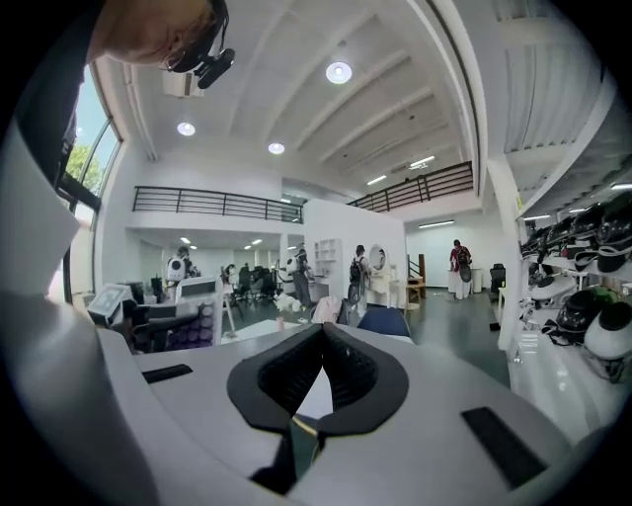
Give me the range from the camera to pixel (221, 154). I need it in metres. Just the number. 4.330
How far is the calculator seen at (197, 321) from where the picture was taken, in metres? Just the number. 0.179
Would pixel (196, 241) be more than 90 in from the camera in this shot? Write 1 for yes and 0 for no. 1
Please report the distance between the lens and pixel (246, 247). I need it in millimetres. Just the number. 6006
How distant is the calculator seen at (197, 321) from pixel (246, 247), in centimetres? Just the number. 656.2
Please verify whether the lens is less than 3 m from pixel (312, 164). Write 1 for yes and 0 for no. 0
